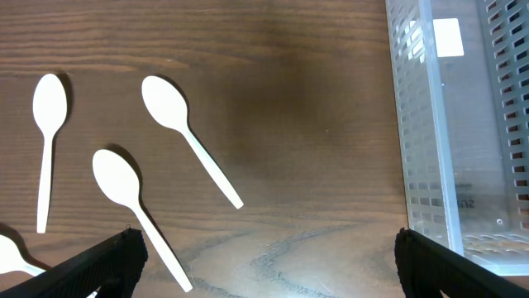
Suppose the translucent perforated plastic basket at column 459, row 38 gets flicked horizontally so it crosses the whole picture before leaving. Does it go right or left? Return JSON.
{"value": "left"}

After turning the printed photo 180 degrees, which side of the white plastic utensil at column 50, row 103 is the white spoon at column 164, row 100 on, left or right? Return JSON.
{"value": "left"}

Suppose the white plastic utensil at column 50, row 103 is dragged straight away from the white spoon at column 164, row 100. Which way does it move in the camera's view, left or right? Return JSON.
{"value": "left"}

